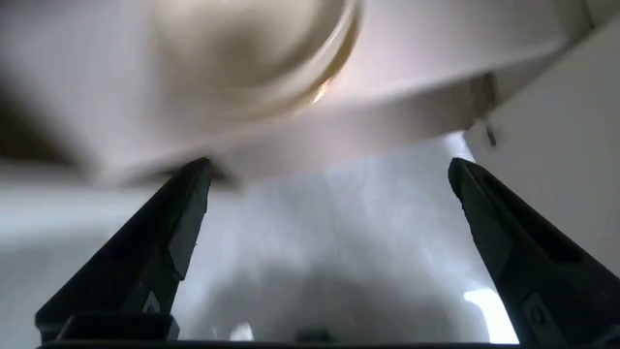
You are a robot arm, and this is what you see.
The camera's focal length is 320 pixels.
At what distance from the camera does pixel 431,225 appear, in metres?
Approx. 0.620 metres.
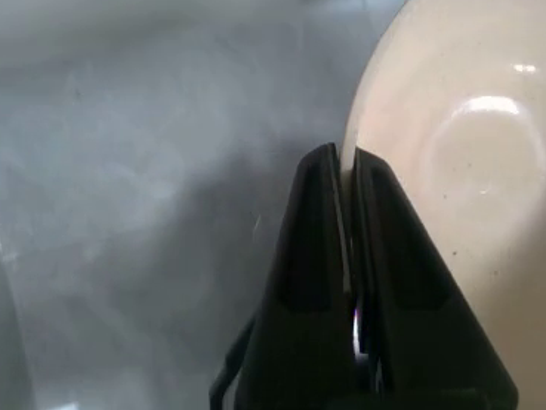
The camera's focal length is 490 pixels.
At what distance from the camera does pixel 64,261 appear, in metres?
Approx. 0.673 metres.
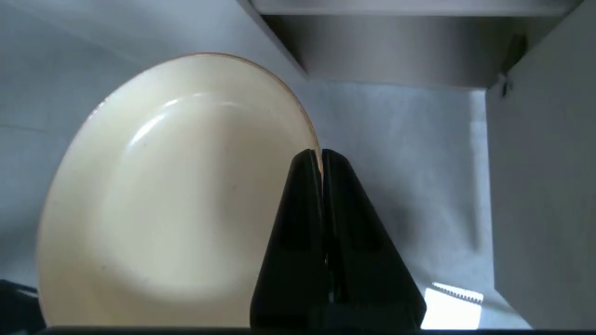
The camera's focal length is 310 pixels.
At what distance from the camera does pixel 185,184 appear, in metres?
Approx. 0.185 metres.
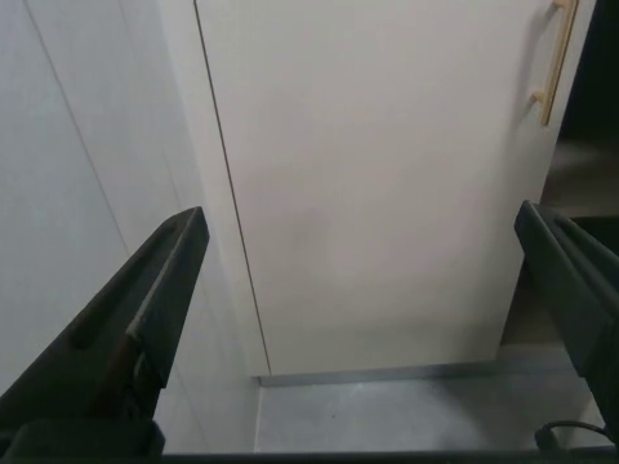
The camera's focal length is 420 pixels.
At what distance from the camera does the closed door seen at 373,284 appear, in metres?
Approx. 0.604 metres.
